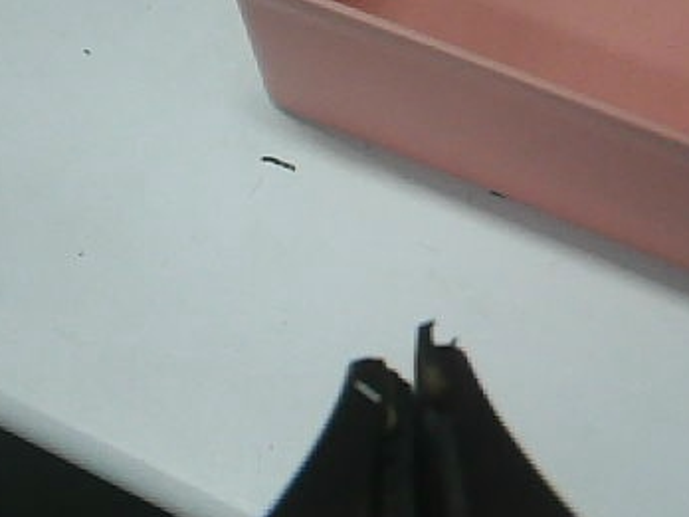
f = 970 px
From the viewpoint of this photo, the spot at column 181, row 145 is 16 inches away.
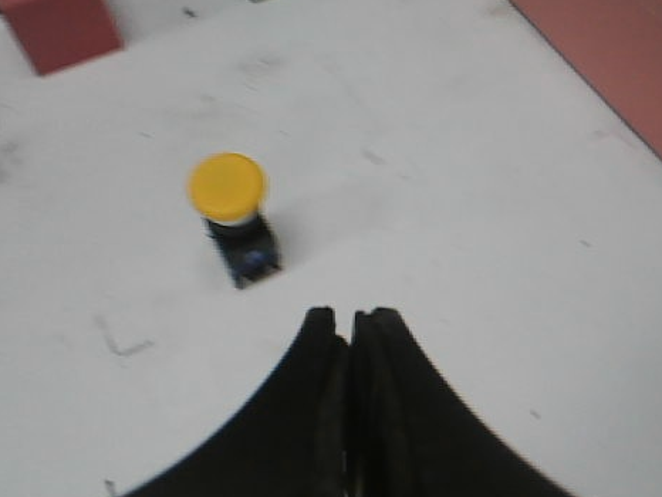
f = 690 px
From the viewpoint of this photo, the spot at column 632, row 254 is 15 inches away.
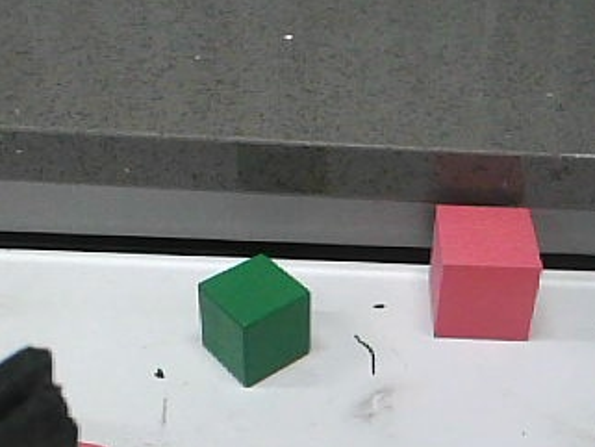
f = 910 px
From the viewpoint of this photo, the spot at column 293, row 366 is 21 inches away.
